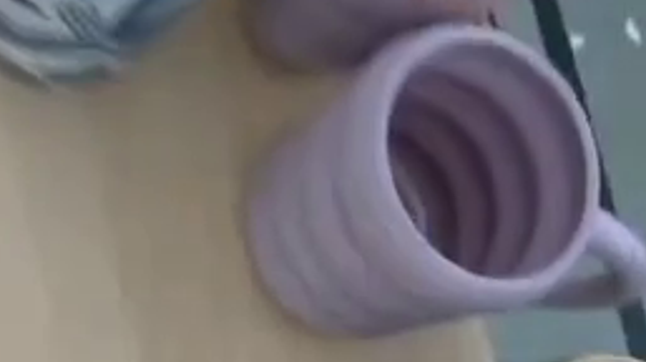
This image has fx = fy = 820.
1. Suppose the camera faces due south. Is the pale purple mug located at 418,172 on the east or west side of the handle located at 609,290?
East.
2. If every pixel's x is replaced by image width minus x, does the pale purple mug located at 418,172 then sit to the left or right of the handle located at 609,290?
Right.
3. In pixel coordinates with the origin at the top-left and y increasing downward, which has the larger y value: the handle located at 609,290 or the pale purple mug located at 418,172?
The handle.
